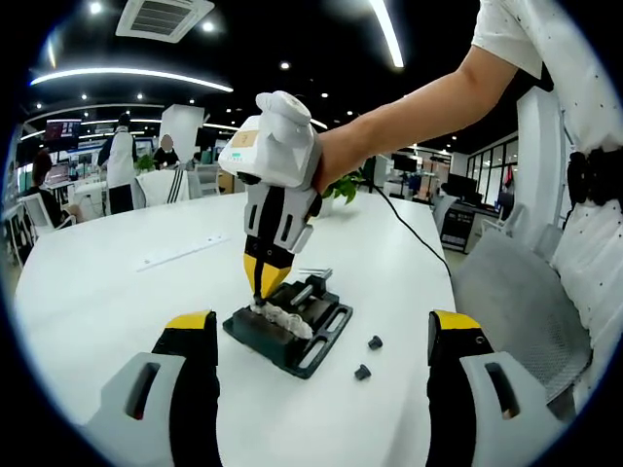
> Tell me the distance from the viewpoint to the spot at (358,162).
8.4 inches
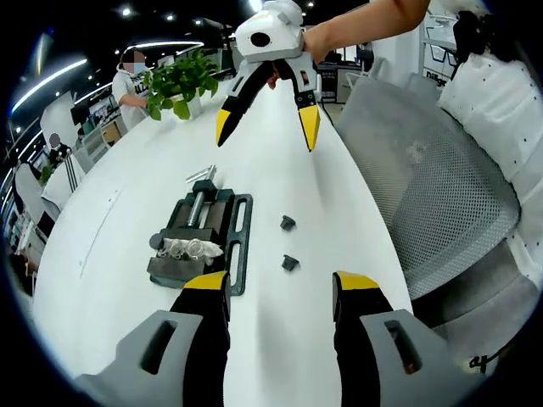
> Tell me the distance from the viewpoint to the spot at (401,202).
8.9 inches
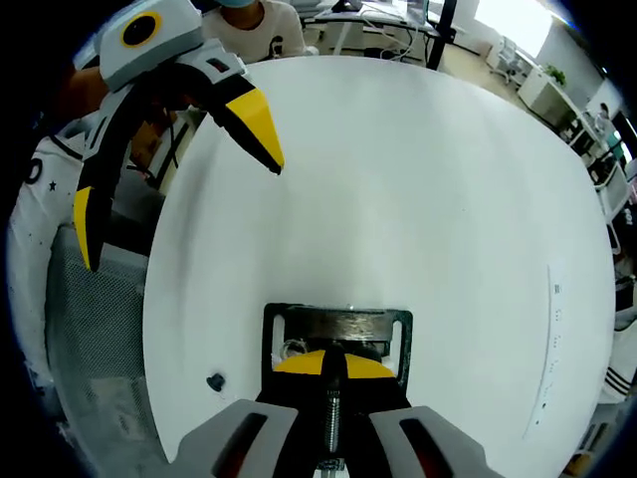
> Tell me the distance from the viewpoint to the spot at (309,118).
10.0 inches
